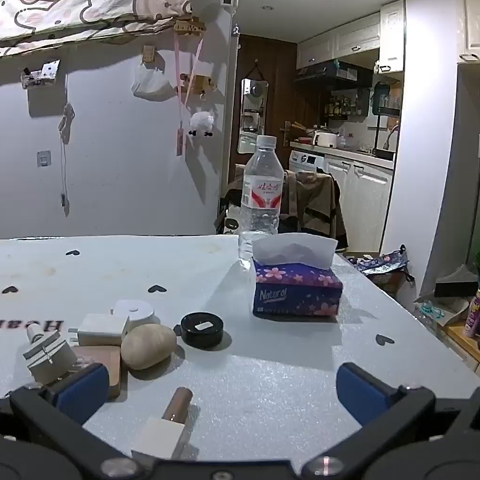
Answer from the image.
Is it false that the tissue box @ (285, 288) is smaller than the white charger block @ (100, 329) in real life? yes
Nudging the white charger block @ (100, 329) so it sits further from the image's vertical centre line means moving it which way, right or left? left
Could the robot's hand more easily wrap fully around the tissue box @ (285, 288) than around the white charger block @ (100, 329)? no
